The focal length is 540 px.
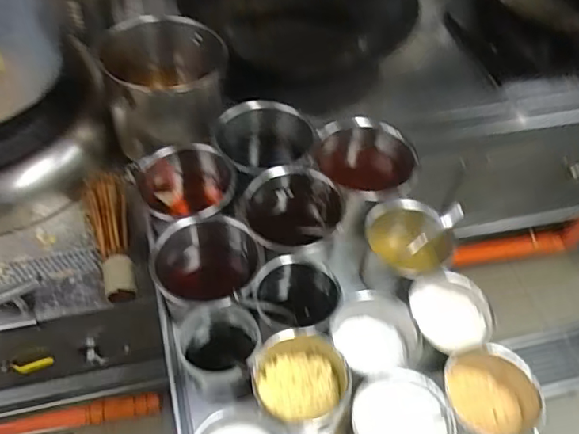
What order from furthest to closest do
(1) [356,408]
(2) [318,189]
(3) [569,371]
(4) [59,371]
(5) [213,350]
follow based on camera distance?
(3) [569,371] > (4) [59,371] > (2) [318,189] > (5) [213,350] > (1) [356,408]

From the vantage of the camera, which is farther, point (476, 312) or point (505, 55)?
point (505, 55)

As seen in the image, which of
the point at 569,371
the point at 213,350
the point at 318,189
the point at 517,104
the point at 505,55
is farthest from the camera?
the point at 569,371

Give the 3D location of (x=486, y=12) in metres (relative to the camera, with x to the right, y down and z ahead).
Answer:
(0.522, -0.541, 1.455)

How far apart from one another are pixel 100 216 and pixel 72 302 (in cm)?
16.6

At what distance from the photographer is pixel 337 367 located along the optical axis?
71.2cm

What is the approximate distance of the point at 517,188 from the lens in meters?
1.408

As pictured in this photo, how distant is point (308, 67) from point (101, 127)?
44.7 centimetres

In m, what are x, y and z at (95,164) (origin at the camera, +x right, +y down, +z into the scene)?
(-0.398, -0.108, 1.099)

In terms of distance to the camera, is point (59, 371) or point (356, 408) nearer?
point (356, 408)

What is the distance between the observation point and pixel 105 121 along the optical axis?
106.7 cm

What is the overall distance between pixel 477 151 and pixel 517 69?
388 mm

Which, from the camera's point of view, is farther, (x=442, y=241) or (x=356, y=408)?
(x=442, y=241)

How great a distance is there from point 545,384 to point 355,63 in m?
1.169

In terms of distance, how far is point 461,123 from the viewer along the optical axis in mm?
1247

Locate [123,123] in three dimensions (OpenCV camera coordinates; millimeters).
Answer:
(-314, -176, 1017)

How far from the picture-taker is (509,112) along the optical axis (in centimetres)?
127.9

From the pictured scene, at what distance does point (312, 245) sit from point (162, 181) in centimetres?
28.9

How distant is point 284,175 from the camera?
870mm

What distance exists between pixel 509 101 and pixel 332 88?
1.431 feet

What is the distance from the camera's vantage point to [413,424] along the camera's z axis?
648 mm

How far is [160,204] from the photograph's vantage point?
0.887 meters

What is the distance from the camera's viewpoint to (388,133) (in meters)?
0.918
